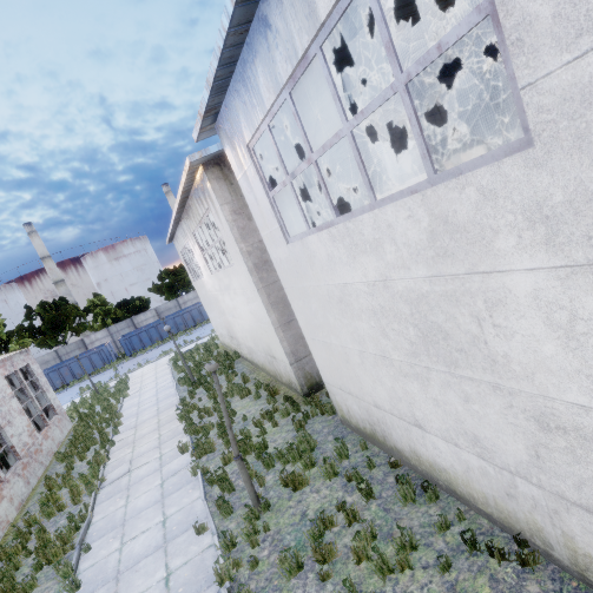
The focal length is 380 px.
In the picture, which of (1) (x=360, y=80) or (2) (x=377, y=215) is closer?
(2) (x=377, y=215)

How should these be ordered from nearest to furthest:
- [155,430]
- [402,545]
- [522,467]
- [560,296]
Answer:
[560,296]
[522,467]
[402,545]
[155,430]

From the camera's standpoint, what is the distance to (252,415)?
42.5ft

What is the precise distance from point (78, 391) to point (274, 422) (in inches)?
1138

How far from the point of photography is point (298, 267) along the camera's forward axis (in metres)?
7.90

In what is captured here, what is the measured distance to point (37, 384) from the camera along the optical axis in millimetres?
20907

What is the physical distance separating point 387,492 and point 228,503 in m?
3.61

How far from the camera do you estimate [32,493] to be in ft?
47.9

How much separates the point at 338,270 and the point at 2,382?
1759 centimetres

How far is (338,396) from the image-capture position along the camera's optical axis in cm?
918

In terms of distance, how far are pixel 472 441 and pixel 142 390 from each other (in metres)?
22.5

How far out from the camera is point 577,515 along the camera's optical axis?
3822 millimetres

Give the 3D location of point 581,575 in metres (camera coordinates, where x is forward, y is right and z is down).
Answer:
(4.13, 3.33, 3.26)

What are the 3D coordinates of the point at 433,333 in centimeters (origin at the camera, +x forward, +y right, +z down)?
(474, 177, 47)

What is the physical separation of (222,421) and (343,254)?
29.6 ft

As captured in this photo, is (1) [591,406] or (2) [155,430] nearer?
(1) [591,406]

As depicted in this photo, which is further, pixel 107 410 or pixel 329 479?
pixel 107 410

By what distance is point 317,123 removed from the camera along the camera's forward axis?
9356 mm

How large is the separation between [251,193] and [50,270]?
249 feet

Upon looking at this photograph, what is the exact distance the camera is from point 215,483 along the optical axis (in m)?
9.72

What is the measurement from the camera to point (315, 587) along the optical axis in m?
5.66

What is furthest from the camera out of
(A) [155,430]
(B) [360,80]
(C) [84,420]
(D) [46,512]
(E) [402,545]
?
(C) [84,420]

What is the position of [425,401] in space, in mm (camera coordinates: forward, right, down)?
(5634, 1982, 1609)
